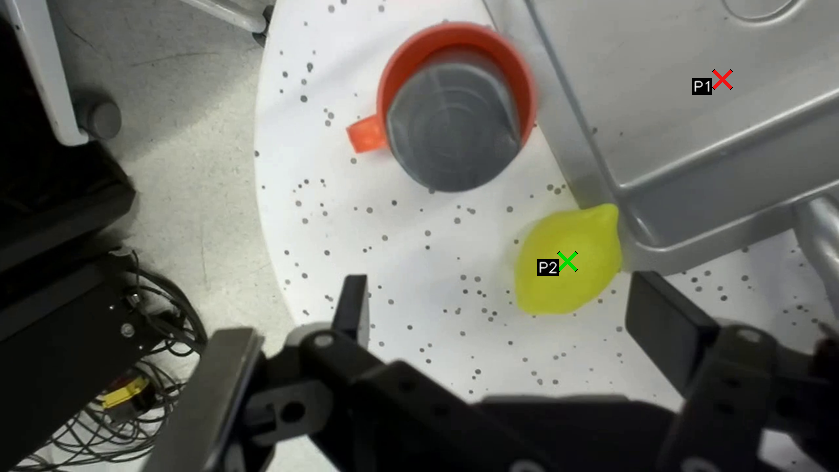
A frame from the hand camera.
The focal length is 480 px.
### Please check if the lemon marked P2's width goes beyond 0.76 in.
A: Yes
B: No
A: Yes

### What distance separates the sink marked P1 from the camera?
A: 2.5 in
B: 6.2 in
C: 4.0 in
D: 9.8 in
D: 9.8 in

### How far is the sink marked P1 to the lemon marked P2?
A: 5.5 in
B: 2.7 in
A: 5.5 in

